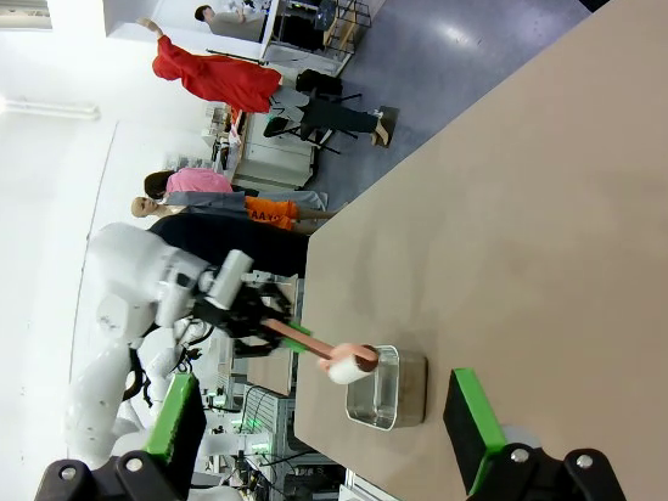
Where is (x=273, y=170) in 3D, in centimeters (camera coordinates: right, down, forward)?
(-58.3, -76.8, 418.5)

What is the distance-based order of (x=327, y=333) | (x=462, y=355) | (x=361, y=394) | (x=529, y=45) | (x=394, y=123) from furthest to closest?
(x=394, y=123)
(x=529, y=45)
(x=327, y=333)
(x=361, y=394)
(x=462, y=355)

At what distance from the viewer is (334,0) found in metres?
3.71

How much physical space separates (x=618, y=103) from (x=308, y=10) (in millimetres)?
4175

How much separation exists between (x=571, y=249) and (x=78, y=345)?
15.111 ft

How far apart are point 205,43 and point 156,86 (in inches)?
32.98

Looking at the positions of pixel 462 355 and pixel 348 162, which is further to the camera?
pixel 348 162

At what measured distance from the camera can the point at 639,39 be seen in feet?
1.11

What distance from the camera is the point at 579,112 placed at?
1.385 ft

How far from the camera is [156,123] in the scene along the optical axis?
4.62 metres

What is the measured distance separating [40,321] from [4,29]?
2952mm

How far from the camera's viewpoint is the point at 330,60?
161.32 inches

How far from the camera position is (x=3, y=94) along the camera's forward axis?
3.67 m

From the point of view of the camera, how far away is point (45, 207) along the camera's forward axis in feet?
12.96

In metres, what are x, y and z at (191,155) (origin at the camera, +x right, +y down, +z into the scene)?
(-1.593, -1.081, 4.724)

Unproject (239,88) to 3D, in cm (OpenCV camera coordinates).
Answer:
(-57.7, -99.6, 254.4)

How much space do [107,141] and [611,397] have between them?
5.03 m

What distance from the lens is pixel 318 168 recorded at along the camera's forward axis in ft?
14.37

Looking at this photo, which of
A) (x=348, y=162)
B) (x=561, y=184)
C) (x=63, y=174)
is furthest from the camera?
(x=63, y=174)

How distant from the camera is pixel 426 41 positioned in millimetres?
2557

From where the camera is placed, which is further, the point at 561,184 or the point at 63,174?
the point at 63,174

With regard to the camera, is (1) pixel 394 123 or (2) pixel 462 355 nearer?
(2) pixel 462 355

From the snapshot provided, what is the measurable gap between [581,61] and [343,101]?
11.743 ft
